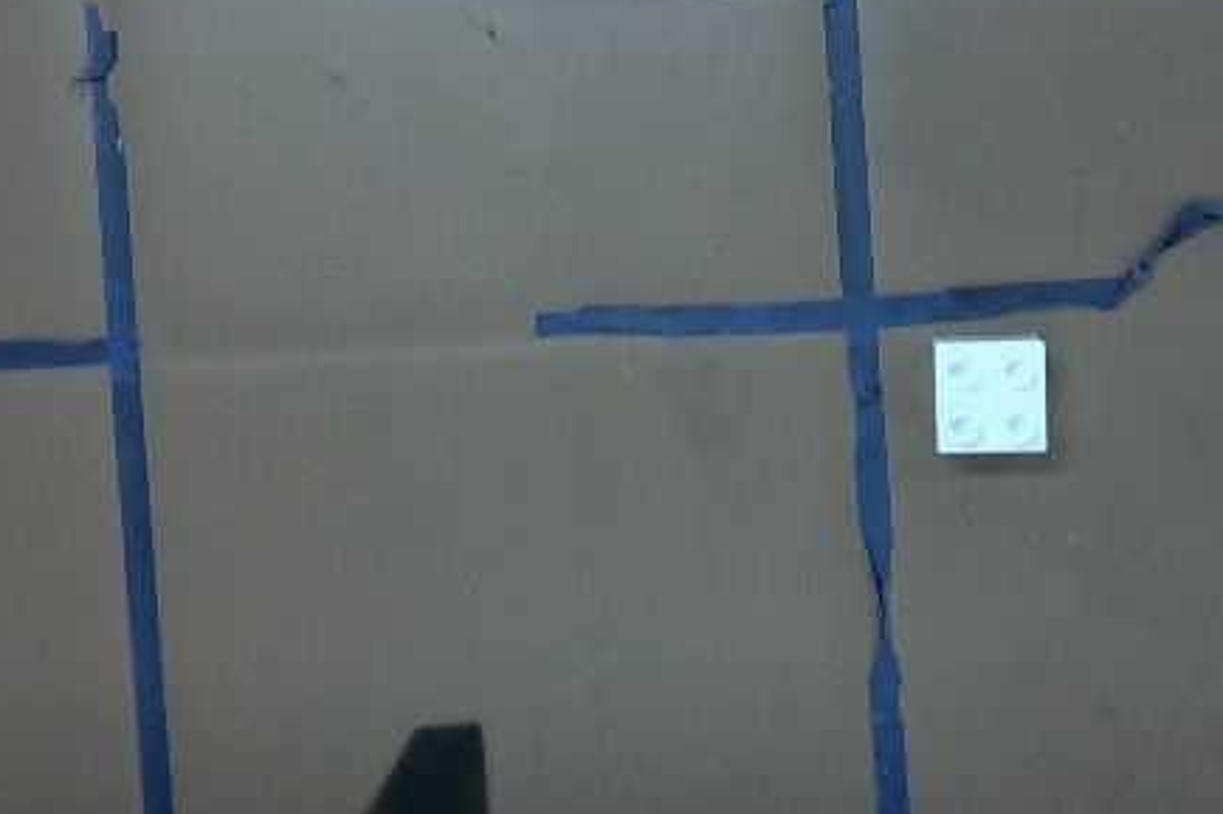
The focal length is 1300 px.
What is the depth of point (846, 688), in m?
0.404
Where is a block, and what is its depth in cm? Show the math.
Location: (990, 378)
Endpoints: (990, 339), (990, 452)
Size in the image = 452 − 339 = 113 px
Physical size ≈ 3.3 cm
Depth = focal length × physical size ÷ size in the image = 1300 × 3.3 ÷ 113 = 38.0 cm
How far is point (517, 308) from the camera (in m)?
0.412
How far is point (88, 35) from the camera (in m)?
0.424
